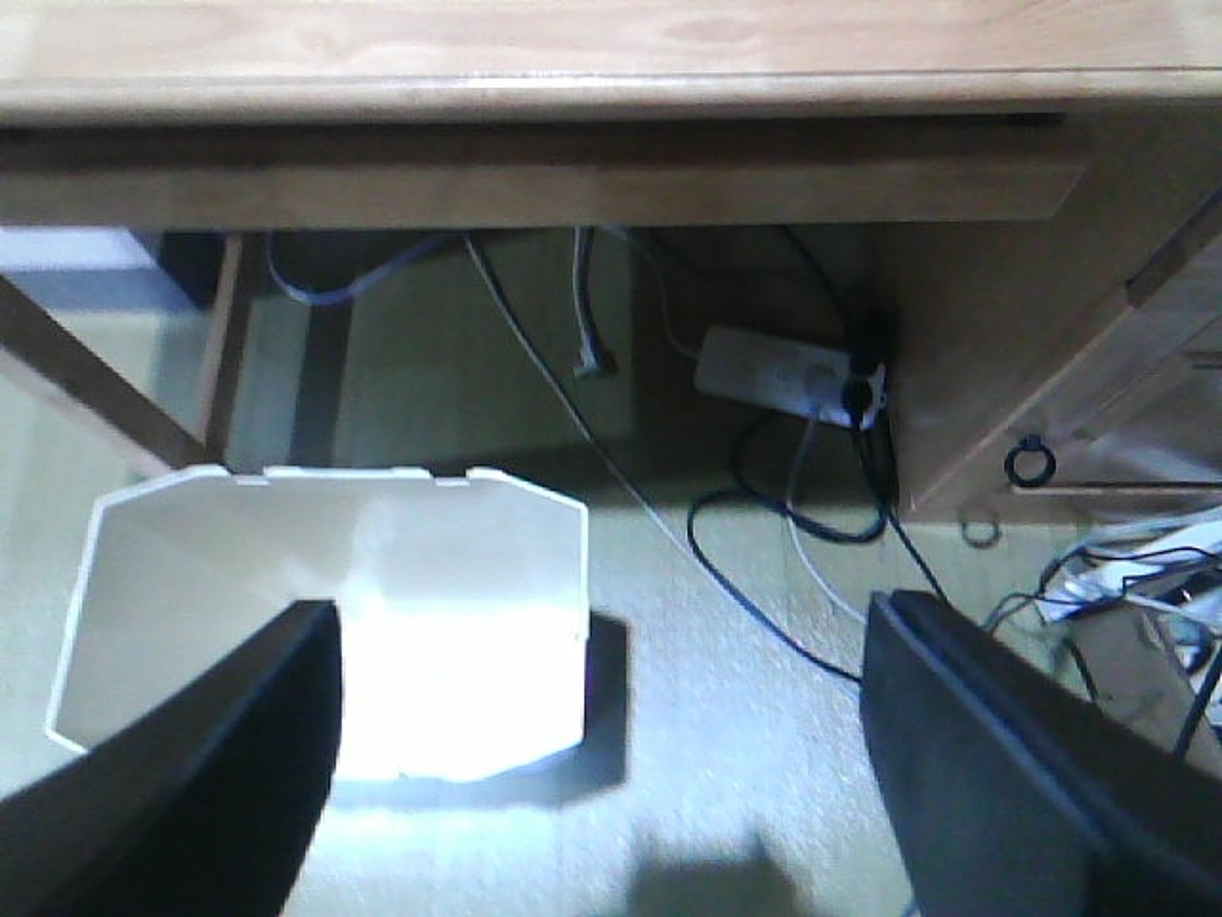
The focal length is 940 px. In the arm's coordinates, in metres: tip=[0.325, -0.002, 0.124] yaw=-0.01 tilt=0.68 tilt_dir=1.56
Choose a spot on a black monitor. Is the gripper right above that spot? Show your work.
Black monitor: pixel (1028, 807)
Where the gripper would land: (595, 722)
Offset right in the picture ≈ 0.034 m
Offset up in the picture ≈ -0.014 m
Picture right, in the arm's axes = (cos(yaw), sin(yaw)) = (cos(-0.01), sin(-0.01)) = (1.000, -0.010)
Picture up, in the arm's axes = (-sin(yaw), cos(yaw)) = (0.010, 1.000)
Move = offset right × picture right + offset up × picture up = 0.034 × (1.000, -0.010) + (-0.014) × (0.010, 1.000) = (0.034, -0.014) m
Goal = tip + move = (0.325, -0.002) + (0.034, -0.014) = (0.359, -0.016) m
Length of the move = √(0.034² + (-0.014)²) = 0.037 m
Lined up (within 0.02 m)? 0.037 ≥ 0.02, so no
